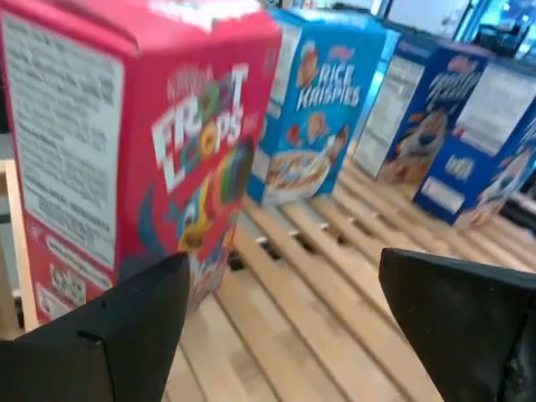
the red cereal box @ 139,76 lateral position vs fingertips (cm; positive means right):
-3.3
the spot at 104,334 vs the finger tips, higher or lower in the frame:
lower
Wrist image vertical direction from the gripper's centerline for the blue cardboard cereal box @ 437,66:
up
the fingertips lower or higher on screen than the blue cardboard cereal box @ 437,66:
lower
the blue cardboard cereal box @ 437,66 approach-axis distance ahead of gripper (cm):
20.1
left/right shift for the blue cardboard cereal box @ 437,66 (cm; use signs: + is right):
+13.4
